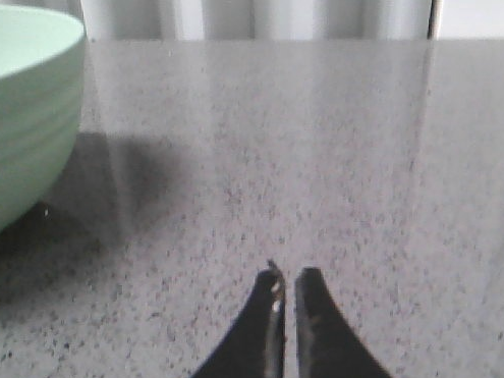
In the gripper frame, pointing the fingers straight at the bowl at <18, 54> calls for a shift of 16.1 cm to the left and 2.8 cm up.
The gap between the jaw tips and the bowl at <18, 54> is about 27.3 cm.
